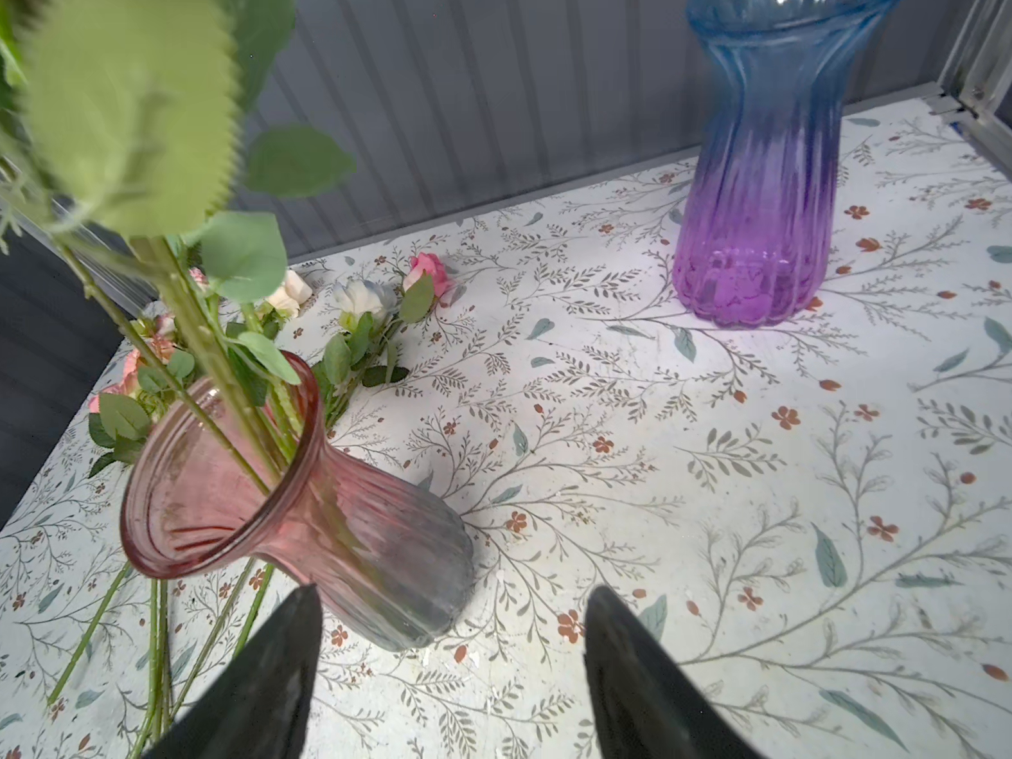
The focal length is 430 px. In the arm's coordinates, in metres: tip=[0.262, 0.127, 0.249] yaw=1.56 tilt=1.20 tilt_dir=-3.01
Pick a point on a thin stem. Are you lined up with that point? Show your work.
Thin stem: pixel (263, 589)
Going straight down, the gripper lands at: (585, 705)
Offset right in the image ≈ -0.264 m
Offset up in the image ≈ 0.088 m
Image right, in the arm's axes = (cos(yaw), sin(yaw)) = (cos(1.56), sin(1.56)) = (0.011, 1.000)
Image up, in the arm's axes = (-sin(yaw), cos(yaw)) = (-1.000, 0.011)
Move = offset right · image right + offset up · image up = -0.264 · (0.011, 1.000) + 0.088 · (-1.000, 0.011) = (-0.091, -0.263) m
Goal = tip + move = (0.262, 0.127) + (-0.091, -0.263) = (0.171, -0.136) m
Distance to move = √((-0.091)² + (-0.263)²) = 0.278 m
Lined up (within 0.02 m)? 0.278 ≥ 0.02, so no
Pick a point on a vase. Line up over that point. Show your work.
Vase: pixel (781, 37)
Going straight down, the gripper lands at: (585, 705)
Offset right in the image ≈ 0.171 m
Offset up in the image ≈ 0.228 m
Image right, in the arm's axes = (cos(yaw), sin(yaw)) = (cos(1.56), sin(1.56)) = (0.011, 1.000)
Image up, in the arm's axes = (-sin(yaw), cos(yaw)) = (-1.000, 0.011)
Move = offset right · image right + offset up · image up = 0.171 · (0.011, 1.000) + 0.228 · (-1.000, 0.011) = (-0.226, 0.174) m
Goal = tip + move = (0.262, 0.127) + (-0.226, 0.174) = (0.036, 0.301) m
Distance to move = √((-0.226)² + 0.174²) = 0.285 m
Lined up before moving (within 0.02 m)? 0.285 ≥ 0.02, so no
